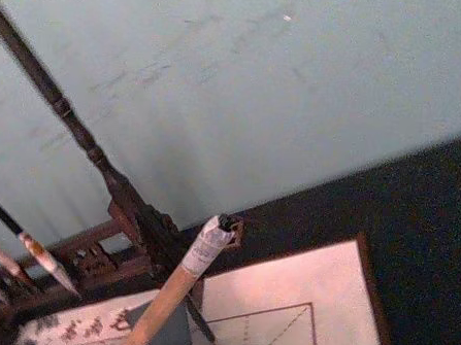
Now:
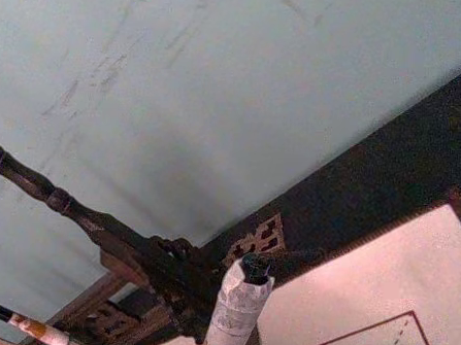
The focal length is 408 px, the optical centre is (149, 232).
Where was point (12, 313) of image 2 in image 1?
[22, 230]
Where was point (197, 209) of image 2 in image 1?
[180, 201]
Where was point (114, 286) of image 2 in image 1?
[108, 233]
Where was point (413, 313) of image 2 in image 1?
[310, 304]
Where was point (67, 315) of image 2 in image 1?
[63, 245]
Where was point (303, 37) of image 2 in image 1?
[298, 98]
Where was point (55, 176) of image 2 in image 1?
hidden
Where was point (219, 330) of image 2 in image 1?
[193, 255]
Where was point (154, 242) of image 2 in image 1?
[149, 209]
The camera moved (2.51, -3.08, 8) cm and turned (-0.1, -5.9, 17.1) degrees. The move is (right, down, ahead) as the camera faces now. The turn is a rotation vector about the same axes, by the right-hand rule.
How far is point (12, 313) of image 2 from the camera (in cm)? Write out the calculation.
In image 1: (22, 230)
Lens distortion: small
Without the rotation = (22, 230) rotated by (0.1, 5.9, -17.1) degrees = (71, 260)
Parallax in x = 71 - 12 = 59 px
Pixels from centre = 71 - 149 = -78 px
Depth = (focal length * move right - pixels from centre * move ahead) / parallax = (408 * 2.51 - (-78) * 8) / 59 = (1024.08 - (-624)) / 59 = 1648.08 / 59 = 27.9 cm
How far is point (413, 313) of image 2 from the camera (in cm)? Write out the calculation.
In image 1: (310, 304)
Lens distortion: small
Without the rotation = (310, 304) rotated by (0.1, 5.9, -17.1) degrees = (375, 247)
Parallax in y = 247 - 313 = -66 px
Pixels from centre = 247 - 232 = 15 px
Depth = (focal length * move down - pixels from centre * move ahead) / parallax = (408 * (-3.08) - 15 * 8) / (-66) = (-1256.64 - 120) / (-66) = -1376.64 / (-66) = 20.9 cm
